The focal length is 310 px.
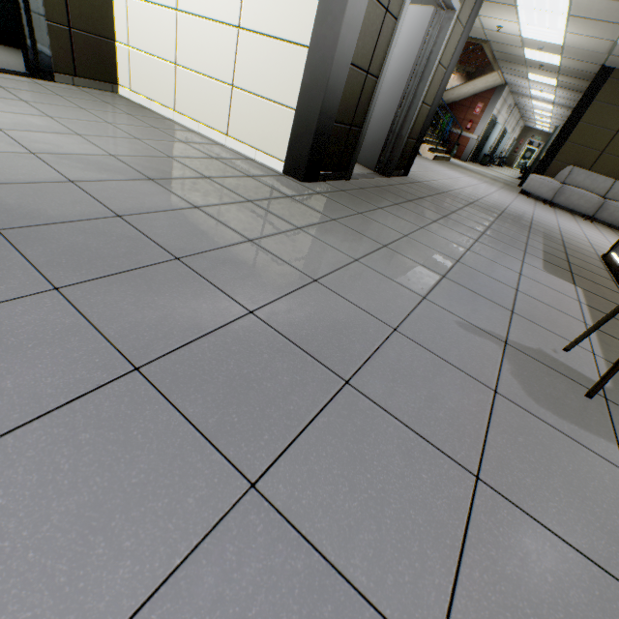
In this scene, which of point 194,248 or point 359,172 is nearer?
point 194,248

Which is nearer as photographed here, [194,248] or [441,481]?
[441,481]

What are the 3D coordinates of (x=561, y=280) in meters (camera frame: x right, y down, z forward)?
(2.48, -0.28, 3.05)

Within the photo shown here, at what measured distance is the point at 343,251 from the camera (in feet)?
7.00

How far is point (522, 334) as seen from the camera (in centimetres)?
188

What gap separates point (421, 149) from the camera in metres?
10.9

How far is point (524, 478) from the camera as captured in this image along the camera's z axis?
103cm

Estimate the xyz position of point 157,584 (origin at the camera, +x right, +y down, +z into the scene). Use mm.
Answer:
(-291, 526, 591)

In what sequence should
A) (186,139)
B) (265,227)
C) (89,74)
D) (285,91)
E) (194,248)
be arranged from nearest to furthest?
(194,248), (265,227), (285,91), (186,139), (89,74)

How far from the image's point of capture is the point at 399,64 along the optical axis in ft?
14.8

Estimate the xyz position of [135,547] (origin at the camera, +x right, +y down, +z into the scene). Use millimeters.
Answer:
(-351, 481, 625)

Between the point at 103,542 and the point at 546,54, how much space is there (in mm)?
12869

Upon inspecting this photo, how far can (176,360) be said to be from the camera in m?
1.02

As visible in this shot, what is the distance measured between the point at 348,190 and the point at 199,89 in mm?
2164

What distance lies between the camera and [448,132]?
49.0ft

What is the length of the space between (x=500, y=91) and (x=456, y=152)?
2.73 meters

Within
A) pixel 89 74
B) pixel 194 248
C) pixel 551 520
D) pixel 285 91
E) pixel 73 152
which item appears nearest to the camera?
pixel 551 520

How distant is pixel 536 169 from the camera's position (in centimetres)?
934

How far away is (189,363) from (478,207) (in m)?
5.70

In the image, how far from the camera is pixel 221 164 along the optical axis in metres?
3.04

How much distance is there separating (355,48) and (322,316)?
292 centimetres

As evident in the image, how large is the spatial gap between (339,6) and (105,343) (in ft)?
10.4
